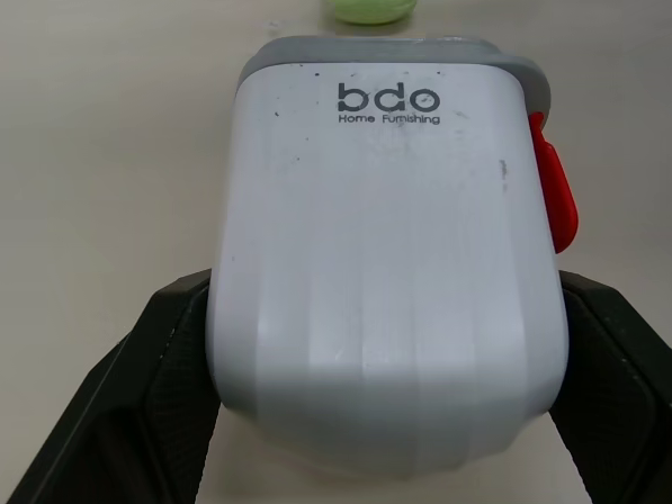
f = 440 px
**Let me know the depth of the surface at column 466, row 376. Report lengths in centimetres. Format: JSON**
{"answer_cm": 6.4}

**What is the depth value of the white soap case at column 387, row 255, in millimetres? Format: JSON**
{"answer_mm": 72}

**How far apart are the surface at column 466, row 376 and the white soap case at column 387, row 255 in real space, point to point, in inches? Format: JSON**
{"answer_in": 0.9}

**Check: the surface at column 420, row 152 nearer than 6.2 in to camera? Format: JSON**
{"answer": true}

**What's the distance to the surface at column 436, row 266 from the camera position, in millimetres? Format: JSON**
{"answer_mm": 71}

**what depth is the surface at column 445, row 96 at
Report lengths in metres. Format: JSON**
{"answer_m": 0.085}

